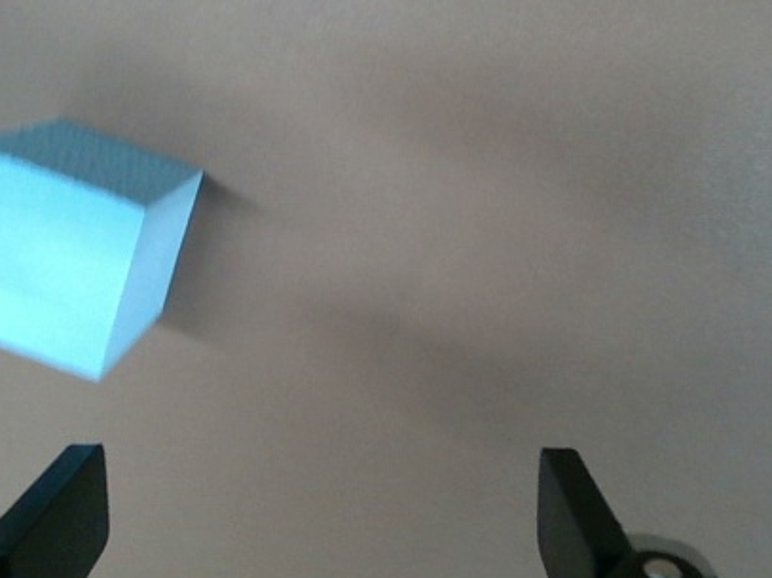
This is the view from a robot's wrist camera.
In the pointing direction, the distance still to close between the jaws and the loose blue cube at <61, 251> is 65 millimeters.
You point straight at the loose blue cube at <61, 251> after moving 84 millimeters to the left and 45 millimeters up.
